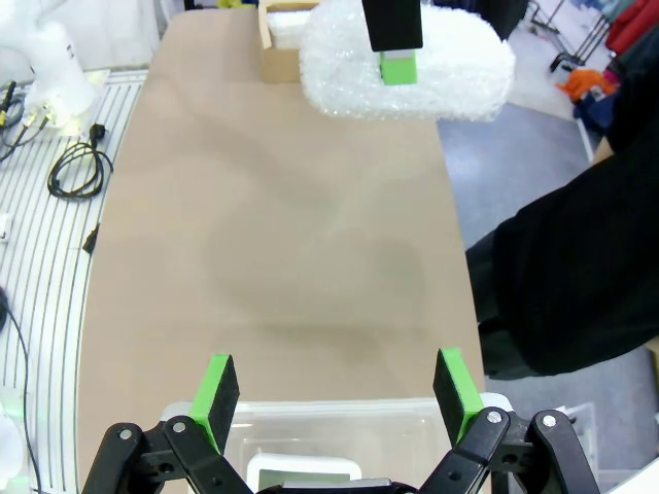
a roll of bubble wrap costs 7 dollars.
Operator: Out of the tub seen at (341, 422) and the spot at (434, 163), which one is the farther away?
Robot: the spot at (434, 163)
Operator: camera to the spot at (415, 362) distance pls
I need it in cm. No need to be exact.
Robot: around 52 centimeters
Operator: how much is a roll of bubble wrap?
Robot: a roll of bubble wrap is 7 dollars.
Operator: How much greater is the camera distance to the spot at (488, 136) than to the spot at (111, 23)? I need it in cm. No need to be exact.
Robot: around 134 centimeters
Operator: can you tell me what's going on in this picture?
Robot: a black gripper with green pads is over a brown work surface with a clear plastic container near it, a bubble-wrapped item at the far end and someone in dark clothes standing on the right.
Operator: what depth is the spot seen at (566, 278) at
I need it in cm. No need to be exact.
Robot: around 54 centimeters
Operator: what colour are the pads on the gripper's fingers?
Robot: bright green
